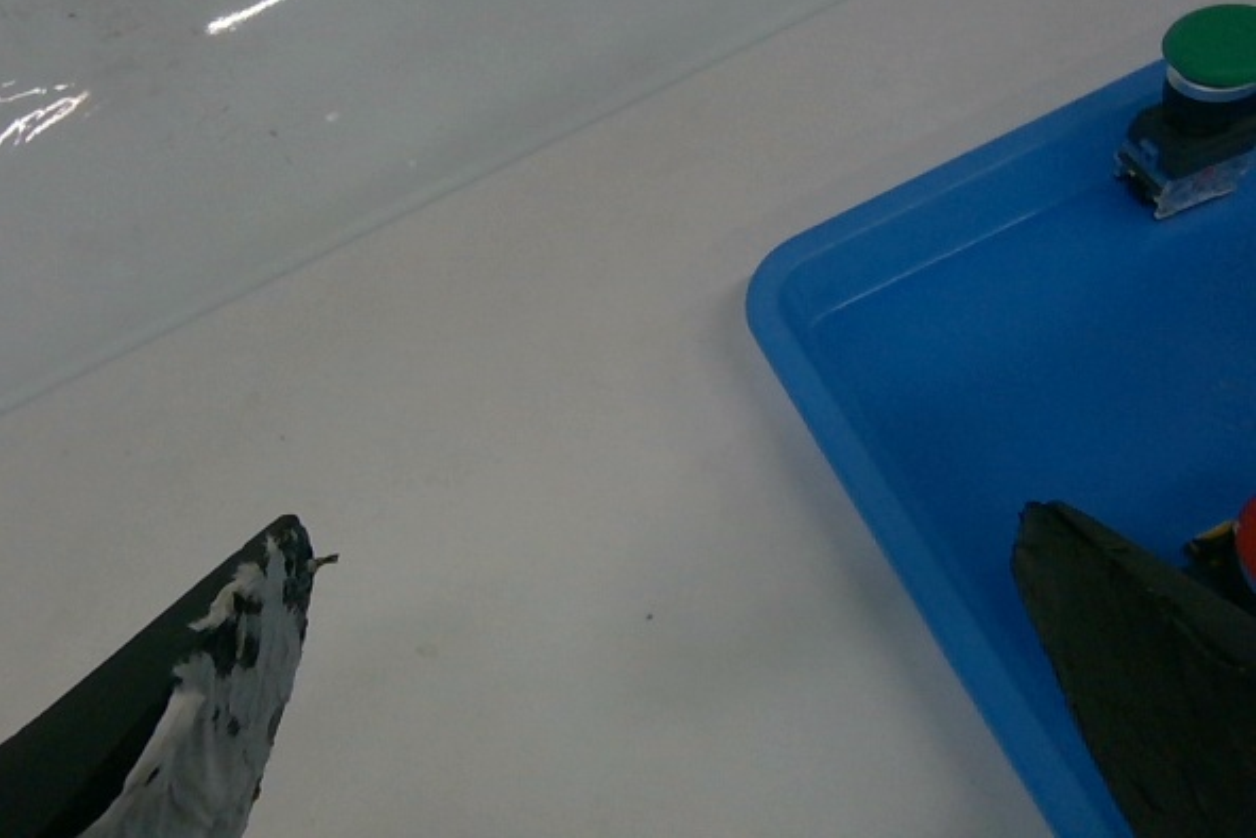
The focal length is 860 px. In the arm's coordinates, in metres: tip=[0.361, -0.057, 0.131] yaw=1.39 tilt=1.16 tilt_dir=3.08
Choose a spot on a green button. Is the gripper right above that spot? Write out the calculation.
Green button: pixel (1212, 49)
Going straight down, the gripper lands at: (831, 790)
Gap right in the picture: about 0.170 m
Gap up in the picture: about 0.205 m
Picture right, in the arm's axes = (cos(yaw), sin(yaw)) = (cos(1.39), sin(1.39)) = (0.180, 0.984)
Picture up, in the arm's axes = (-sin(yaw), cos(yaw)) = (-0.984, 0.180)
Move = gap right * picture right + gap up * picture up = 0.170 * (0.180, 0.984) + 0.205 * (-0.984, 0.180) = (-0.171, 0.204) m
Target = tip + move = (0.361, -0.057) + (-0.171, 0.204) = (0.190, 0.147) m
Distance to move = sqrt((-0.171)^2 + 0.204^2) = 0.266 m
Lined up (within 0.02 m)? 0.266 >= 0.02, so no
